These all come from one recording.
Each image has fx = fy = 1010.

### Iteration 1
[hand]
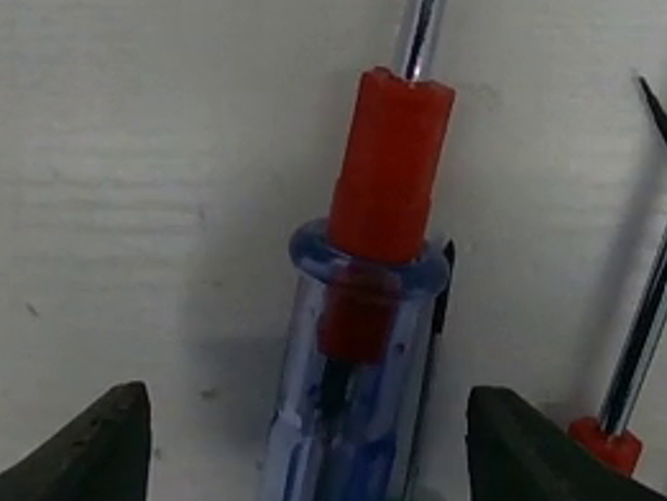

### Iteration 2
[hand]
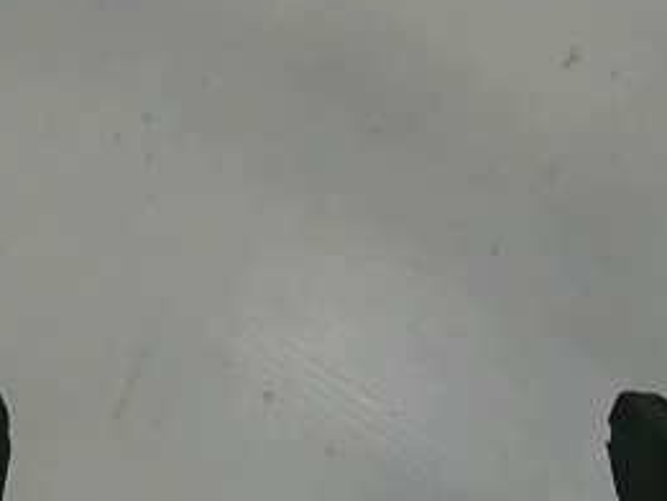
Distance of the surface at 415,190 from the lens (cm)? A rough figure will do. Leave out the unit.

35

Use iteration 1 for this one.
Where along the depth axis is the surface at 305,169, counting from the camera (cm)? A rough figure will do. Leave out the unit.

16

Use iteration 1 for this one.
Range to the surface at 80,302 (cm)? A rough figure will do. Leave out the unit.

16

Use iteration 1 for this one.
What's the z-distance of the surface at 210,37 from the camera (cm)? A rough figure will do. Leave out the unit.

15

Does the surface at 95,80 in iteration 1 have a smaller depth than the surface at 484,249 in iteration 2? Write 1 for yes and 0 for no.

1

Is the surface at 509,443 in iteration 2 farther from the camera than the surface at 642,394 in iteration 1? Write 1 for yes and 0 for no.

1

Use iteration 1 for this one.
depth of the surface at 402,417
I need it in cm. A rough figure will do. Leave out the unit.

16

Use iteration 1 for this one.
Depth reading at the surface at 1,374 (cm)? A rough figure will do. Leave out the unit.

17

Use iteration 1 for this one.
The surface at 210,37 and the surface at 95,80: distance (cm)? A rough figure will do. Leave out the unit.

2

